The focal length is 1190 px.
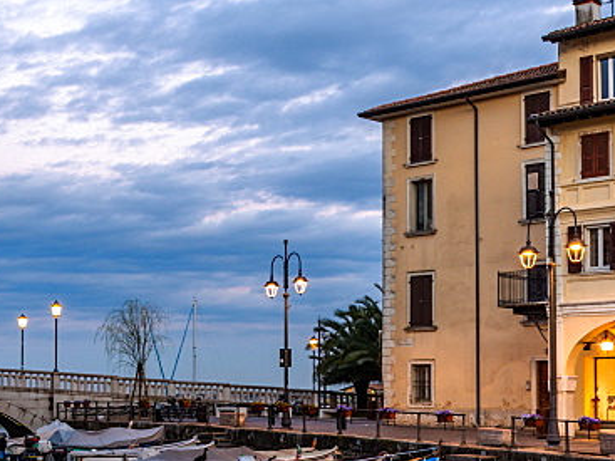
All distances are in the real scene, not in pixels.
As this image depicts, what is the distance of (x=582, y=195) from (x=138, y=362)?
4335 centimetres

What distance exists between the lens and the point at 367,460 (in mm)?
34463

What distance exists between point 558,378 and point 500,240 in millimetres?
8462

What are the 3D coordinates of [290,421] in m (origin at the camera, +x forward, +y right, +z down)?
(45.92, -0.65, 7.42)

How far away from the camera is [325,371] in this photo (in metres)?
54.0

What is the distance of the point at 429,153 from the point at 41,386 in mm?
26799

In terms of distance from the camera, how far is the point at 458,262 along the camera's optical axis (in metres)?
43.3

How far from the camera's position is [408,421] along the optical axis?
4366 cm

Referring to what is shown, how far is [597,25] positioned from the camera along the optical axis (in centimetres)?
3745

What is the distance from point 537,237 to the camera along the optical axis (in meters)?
41.3

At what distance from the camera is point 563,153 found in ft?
120

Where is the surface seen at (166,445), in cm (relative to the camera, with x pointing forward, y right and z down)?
(4534, -544, 828)

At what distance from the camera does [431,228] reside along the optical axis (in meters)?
44.3

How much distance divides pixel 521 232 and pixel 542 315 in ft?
13.4

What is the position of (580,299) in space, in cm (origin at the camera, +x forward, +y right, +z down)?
(3521, 793, 204)

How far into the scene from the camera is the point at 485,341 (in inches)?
1654

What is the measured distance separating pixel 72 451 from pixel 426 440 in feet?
52.7
